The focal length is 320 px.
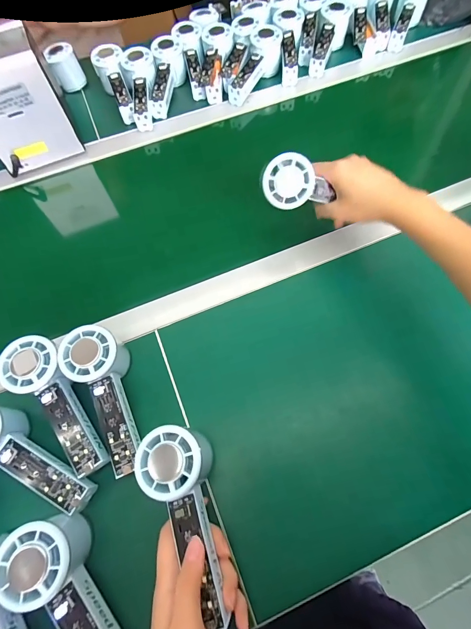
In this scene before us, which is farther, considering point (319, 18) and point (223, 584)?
point (319, 18)

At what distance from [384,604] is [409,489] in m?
0.258

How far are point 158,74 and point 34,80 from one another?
22.0 cm

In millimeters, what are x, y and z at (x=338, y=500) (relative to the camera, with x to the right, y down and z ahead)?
(217, 391, 666)

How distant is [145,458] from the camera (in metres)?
0.270

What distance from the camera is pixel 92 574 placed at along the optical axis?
0.285 m

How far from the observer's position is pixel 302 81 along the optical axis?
23.52 inches

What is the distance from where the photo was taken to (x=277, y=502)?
2.268 ft

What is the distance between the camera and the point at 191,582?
0.751ft

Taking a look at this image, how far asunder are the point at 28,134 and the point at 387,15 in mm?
699

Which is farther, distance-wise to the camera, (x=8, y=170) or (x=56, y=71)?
(x=56, y=71)

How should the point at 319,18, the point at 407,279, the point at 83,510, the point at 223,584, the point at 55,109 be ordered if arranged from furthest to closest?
the point at 319,18 > the point at 407,279 > the point at 55,109 > the point at 83,510 > the point at 223,584

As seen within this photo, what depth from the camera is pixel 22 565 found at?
246 millimetres

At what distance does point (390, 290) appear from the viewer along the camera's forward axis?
592 mm

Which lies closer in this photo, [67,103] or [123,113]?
[123,113]

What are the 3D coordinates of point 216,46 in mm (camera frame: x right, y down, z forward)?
(-35, -494, 584)

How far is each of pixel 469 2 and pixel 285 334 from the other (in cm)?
74.6

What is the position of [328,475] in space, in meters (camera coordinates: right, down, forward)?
(0.204, 0.352, 0.694)

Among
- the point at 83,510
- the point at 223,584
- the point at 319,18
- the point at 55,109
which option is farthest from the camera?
the point at 319,18

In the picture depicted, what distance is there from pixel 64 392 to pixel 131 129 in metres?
0.484

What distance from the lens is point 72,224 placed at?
64.7 centimetres

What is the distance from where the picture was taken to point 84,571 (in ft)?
0.901

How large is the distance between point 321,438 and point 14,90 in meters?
0.822
